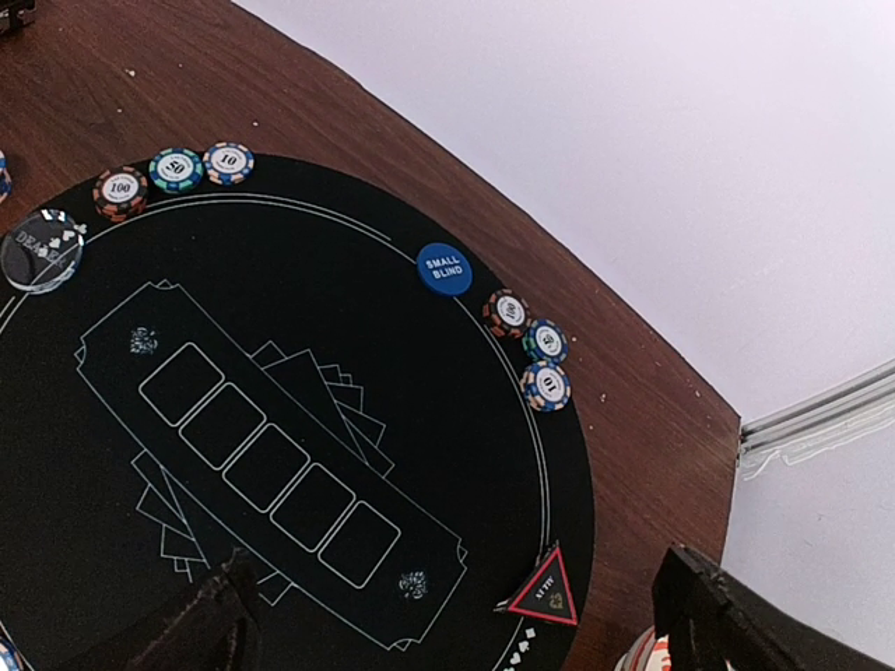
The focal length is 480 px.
Between the red marker at (546, 594) and the blue disc at (442, 267), the lens is nearest to the red marker.
Judging by eye, the black mat at (462, 462) is 313 mm from the camera.
The physical width of the blue disc at (442, 267) comes out to 49 mm.
